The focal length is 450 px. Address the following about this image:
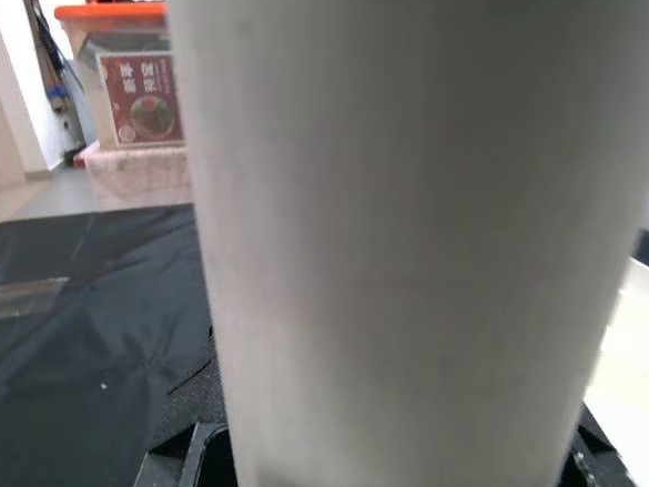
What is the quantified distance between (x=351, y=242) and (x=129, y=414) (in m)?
0.340

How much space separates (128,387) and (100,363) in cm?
4.4

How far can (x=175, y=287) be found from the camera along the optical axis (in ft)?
1.563

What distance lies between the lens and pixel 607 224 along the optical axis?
4.7 cm

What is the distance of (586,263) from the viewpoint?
0.158ft

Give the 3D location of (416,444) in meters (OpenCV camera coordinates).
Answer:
(0.011, 0.024, 0.055)

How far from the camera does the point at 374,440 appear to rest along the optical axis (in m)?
0.056

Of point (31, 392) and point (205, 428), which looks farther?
point (31, 392)

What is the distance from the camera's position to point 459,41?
1.49 inches

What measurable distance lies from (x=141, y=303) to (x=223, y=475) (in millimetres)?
425

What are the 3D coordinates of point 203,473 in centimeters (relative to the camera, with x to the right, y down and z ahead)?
(-1.6, 3.1, 6.1)

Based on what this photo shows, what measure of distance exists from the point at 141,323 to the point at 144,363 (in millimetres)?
58

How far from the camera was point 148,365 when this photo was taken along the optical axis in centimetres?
37.2

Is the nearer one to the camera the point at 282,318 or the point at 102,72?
the point at 282,318

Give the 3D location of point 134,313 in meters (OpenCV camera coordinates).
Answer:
(-0.186, 0.068, 0.437)

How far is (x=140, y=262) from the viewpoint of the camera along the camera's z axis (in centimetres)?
52.7

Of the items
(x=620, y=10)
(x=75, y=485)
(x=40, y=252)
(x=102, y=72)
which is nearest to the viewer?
(x=620, y=10)

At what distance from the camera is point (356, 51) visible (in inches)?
1.52

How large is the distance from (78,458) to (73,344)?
12.9cm

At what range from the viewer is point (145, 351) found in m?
0.388

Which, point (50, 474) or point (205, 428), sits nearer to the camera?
point (205, 428)

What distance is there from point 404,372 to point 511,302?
0.046 ft

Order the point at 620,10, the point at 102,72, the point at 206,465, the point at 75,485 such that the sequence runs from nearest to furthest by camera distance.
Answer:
the point at 620,10, the point at 206,465, the point at 75,485, the point at 102,72
